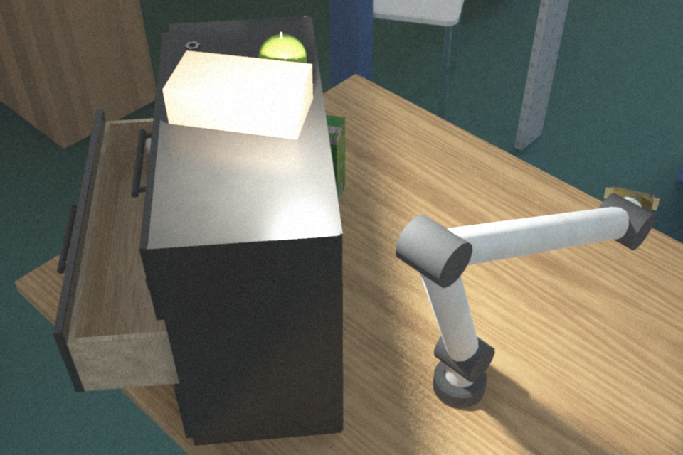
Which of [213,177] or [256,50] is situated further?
[256,50]

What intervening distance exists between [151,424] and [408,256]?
5.111 ft

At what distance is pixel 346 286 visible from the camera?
149.0 centimetres

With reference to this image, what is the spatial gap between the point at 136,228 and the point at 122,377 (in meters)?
0.321

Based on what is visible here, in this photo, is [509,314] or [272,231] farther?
[509,314]

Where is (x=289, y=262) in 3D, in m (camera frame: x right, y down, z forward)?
(-0.063, 0.043, 0.999)

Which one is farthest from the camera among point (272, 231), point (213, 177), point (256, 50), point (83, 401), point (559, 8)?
point (559, 8)

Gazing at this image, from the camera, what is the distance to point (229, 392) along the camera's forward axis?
1.171 metres

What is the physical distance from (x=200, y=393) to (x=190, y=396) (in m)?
0.016

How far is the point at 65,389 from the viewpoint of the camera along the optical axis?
7.902ft

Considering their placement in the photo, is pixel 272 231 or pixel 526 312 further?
pixel 526 312

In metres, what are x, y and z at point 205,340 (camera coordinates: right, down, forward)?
(-0.179, 0.148, 1.086)

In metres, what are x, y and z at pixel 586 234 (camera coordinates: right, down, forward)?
(0.347, 0.011, 1.168)

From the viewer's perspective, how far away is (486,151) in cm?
176.5

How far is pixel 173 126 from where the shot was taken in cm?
112.8

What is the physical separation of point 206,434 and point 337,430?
19.8 cm

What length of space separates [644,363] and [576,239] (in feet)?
1.119

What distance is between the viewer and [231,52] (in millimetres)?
1263

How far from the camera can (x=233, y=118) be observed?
1.104 m

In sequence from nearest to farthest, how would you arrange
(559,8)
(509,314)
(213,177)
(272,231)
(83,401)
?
1. (272,231)
2. (213,177)
3. (509,314)
4. (83,401)
5. (559,8)

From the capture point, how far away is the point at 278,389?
1.178 meters

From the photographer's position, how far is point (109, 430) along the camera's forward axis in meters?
2.311

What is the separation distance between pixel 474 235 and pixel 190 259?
0.347m
